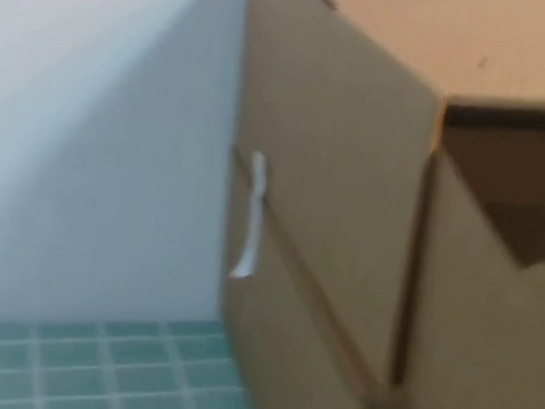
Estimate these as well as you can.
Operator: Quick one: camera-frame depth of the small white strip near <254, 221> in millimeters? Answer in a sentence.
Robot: The small white strip near <254, 221> lies at roughly 667 millimeters from the camera.
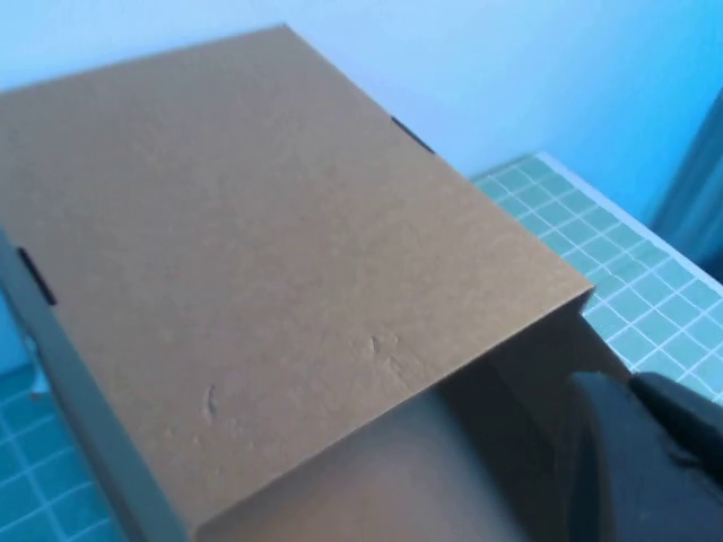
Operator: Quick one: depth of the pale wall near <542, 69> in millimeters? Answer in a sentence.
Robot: The pale wall near <542, 69> lies at roughly 781 millimeters from the camera.
